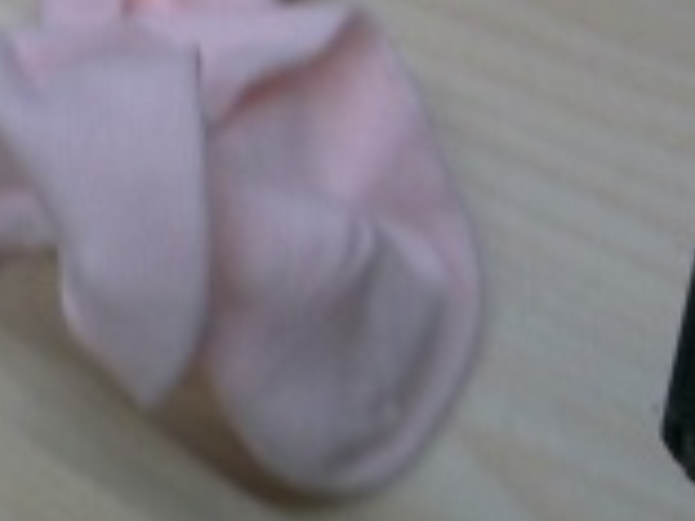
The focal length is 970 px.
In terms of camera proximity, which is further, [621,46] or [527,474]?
[621,46]

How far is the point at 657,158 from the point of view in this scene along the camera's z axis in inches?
7.63

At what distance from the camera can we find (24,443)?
16.1cm

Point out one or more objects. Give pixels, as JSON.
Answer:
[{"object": "pink cloth", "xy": [189, 153]}]

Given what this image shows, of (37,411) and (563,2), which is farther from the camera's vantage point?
(563,2)

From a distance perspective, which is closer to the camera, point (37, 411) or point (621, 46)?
point (37, 411)

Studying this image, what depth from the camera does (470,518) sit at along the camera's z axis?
0.547 feet

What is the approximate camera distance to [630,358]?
18.0cm

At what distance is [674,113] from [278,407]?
0.313ft

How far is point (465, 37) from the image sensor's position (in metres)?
0.199

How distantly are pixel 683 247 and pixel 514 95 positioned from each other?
4.0 cm

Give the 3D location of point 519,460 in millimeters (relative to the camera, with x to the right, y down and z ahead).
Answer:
(27, 33, 171)

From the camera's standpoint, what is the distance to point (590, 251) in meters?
0.186

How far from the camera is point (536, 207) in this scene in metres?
0.188

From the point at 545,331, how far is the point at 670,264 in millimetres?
26

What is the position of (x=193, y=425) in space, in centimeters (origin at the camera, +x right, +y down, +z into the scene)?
(-2.6, 2.8, 16.6)

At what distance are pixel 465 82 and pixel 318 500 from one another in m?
0.085

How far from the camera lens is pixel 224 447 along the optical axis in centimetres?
16.6
